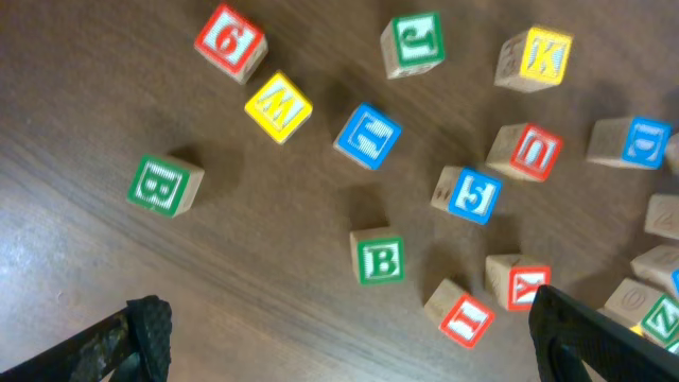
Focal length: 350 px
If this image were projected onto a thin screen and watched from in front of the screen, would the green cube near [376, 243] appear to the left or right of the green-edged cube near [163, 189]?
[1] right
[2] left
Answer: [1] right
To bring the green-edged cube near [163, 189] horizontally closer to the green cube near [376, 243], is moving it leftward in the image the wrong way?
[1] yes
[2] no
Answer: [1] yes
